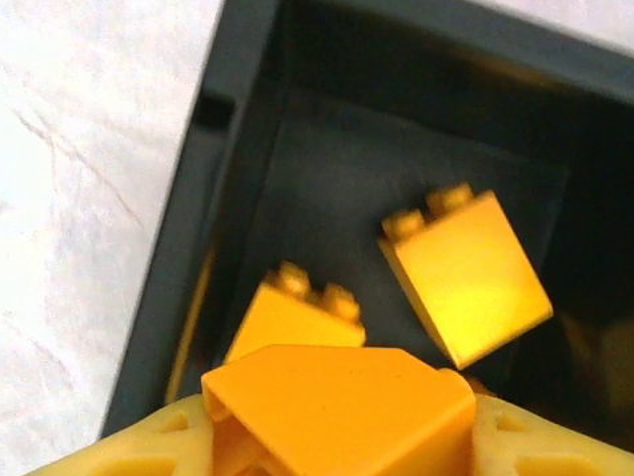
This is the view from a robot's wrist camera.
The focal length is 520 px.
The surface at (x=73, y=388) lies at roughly 176 millimeters from the camera.
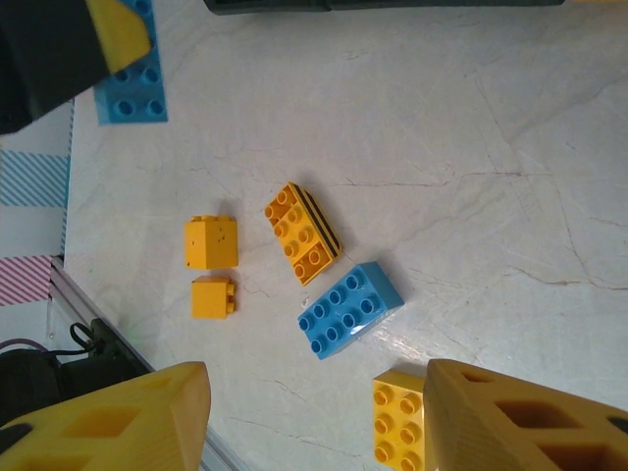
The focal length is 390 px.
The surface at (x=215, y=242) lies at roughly 310 millimeters from the camera.
